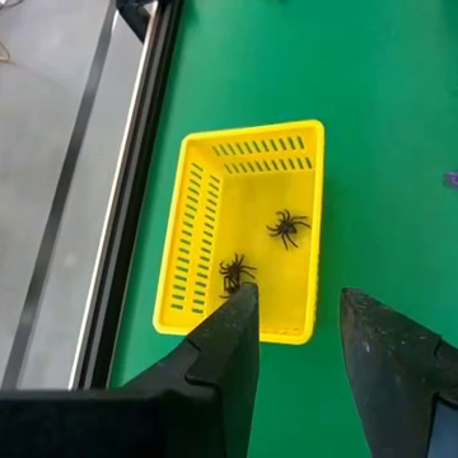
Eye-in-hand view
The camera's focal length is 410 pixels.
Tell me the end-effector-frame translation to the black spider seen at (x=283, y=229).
0.5 centimeters right / 5.4 centimeters down / 21.1 centimeters forward
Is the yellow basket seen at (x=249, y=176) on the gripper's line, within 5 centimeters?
yes
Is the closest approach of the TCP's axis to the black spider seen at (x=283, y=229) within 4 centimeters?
no
